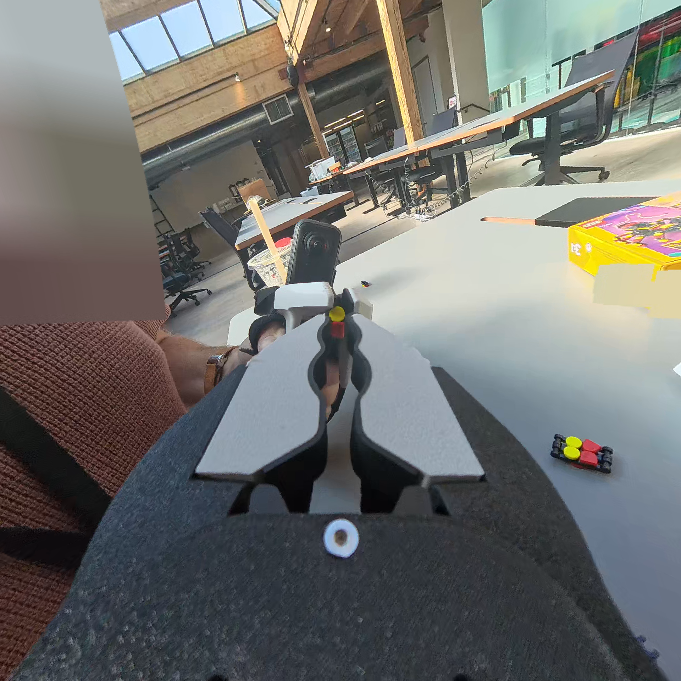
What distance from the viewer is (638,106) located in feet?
9.908

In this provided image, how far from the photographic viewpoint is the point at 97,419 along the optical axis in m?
0.176

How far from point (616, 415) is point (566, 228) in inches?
14.28

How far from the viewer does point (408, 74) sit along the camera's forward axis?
149.07 inches

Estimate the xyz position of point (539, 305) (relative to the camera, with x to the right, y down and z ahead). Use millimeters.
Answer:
(222, -39, 319)

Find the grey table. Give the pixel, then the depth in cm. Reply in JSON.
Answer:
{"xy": [479, 331], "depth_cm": 32.0}

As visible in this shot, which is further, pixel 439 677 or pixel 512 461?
pixel 512 461

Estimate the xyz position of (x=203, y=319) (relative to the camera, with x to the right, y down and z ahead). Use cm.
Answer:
(-161.5, -24.9, 337.4)

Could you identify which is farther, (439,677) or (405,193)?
(405,193)

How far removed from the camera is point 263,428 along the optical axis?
73 millimetres

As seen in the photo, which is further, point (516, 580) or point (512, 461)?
point (512, 461)

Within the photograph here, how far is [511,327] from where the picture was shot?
0.305 m

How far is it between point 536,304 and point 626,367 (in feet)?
0.380

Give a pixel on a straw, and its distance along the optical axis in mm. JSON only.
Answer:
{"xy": [267, 234], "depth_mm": 458}

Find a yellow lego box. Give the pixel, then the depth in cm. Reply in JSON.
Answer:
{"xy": [626, 239], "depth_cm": 27.5}

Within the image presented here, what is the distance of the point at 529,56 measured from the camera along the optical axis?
3.610m

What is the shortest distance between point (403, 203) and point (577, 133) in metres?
2.180

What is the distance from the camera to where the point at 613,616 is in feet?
0.146

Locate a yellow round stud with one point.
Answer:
(337,314)

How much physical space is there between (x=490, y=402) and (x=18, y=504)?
30.0cm

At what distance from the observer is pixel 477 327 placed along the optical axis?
326 mm
